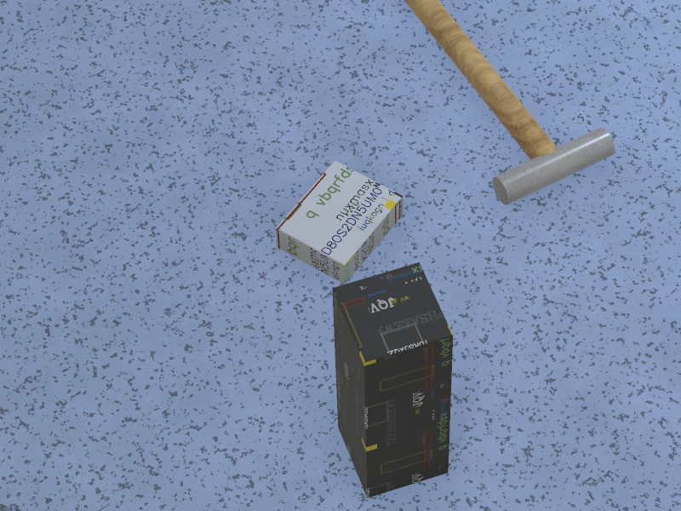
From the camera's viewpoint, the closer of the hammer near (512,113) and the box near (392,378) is the box.
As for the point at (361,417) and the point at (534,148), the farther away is the point at (534,148).
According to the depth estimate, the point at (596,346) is six feet from the camera.
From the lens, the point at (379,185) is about six feet away.
